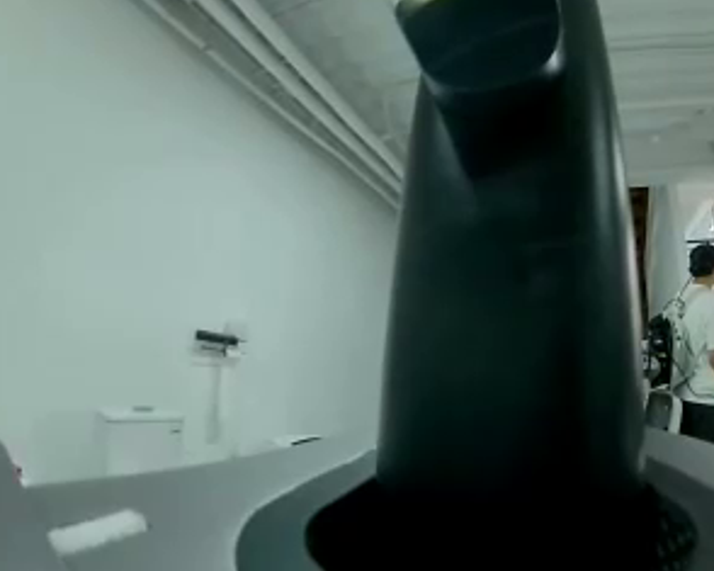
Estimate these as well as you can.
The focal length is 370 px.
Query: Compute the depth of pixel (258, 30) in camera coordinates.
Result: 65.6 in
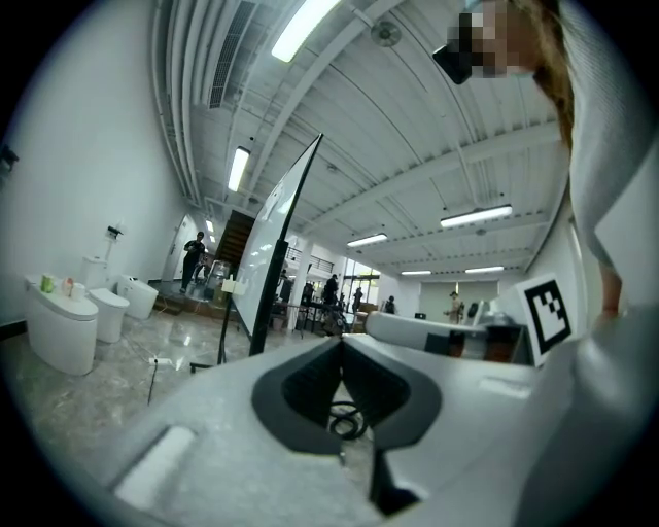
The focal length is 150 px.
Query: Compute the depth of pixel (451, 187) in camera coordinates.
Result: 74.4 in
